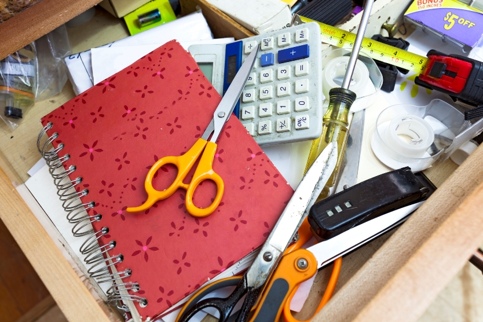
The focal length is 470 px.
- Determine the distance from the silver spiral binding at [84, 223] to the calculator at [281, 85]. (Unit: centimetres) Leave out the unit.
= 22.6
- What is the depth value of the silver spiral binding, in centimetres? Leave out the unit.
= 43.2
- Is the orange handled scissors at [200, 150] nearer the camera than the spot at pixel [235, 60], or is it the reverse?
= orange handled scissors at [200, 150]
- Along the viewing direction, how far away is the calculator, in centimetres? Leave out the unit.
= 45.9
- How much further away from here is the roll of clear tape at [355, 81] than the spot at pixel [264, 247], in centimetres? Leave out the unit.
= 10.9
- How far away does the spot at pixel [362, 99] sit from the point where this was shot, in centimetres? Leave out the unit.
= 49.1
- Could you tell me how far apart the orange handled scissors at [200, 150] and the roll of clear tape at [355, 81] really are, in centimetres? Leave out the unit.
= 19.0
